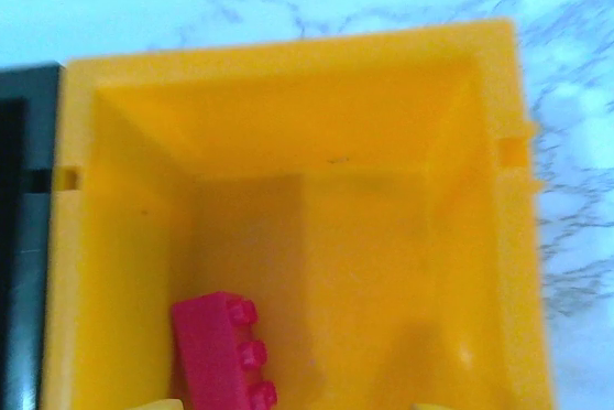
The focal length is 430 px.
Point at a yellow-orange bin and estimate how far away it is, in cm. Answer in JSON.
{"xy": [341, 182], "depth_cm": 18.1}
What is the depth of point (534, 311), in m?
0.097
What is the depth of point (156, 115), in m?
0.132
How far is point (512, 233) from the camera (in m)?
0.101
